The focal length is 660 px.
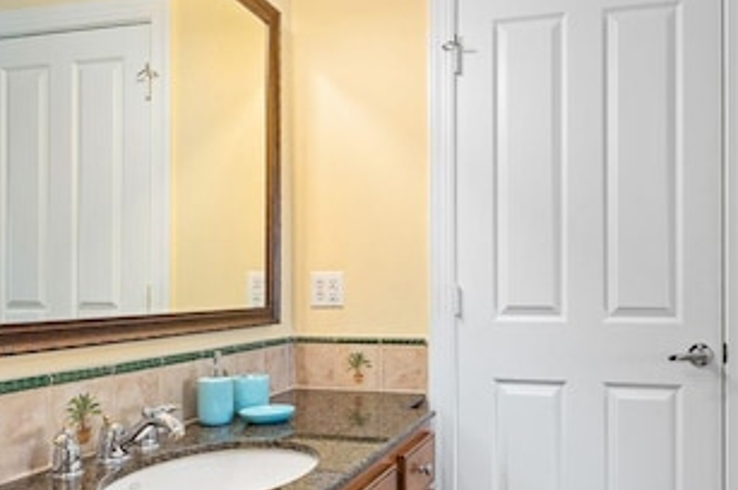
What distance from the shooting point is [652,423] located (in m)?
1.80

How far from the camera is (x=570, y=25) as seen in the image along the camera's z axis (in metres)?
1.96

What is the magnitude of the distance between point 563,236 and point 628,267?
0.21 metres

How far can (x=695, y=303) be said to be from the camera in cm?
178

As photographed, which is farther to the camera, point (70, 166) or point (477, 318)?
point (477, 318)

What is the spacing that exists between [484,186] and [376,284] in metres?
0.47

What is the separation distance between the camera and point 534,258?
77.1 inches

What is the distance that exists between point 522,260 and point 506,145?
355 millimetres

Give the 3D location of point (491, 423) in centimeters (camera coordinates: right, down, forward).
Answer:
(38, 55, 198)

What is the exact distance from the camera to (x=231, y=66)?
6.45 feet

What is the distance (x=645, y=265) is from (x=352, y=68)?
1.12 metres

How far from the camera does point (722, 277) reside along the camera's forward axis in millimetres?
1753

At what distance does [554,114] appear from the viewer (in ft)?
6.45

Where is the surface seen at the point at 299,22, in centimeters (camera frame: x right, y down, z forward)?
(-21, -72, 230)

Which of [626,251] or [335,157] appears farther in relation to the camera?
[335,157]

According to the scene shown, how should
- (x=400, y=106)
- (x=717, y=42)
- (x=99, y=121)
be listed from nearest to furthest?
(x=99, y=121)
(x=717, y=42)
(x=400, y=106)

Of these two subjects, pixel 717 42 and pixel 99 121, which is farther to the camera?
pixel 717 42

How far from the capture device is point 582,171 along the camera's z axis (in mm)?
1923

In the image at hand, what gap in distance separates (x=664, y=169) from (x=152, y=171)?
1363mm

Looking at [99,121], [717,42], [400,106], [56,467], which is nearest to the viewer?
[56,467]

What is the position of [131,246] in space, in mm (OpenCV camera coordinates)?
(-524, 10, 1578)

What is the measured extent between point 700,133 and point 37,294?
5.51 feet

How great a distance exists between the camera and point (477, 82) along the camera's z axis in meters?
2.06
